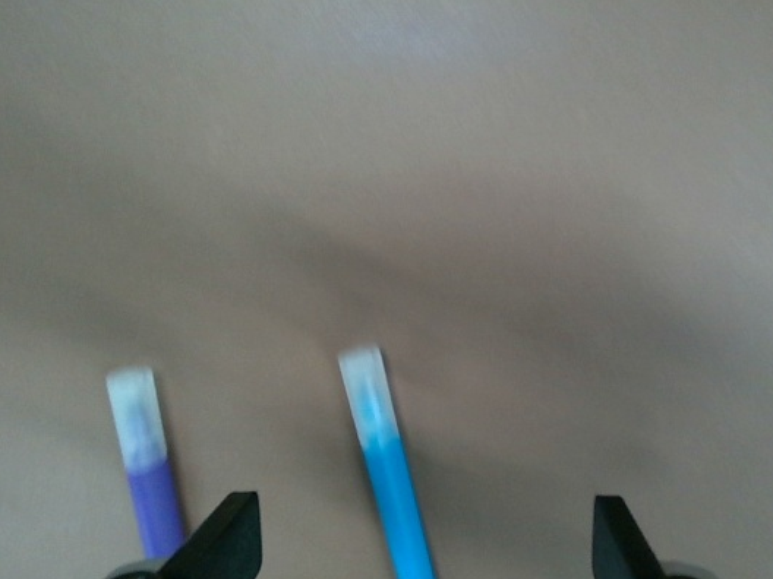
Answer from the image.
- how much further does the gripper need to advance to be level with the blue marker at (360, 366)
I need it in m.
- Around 0.048 m
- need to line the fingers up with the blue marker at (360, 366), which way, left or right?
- Left
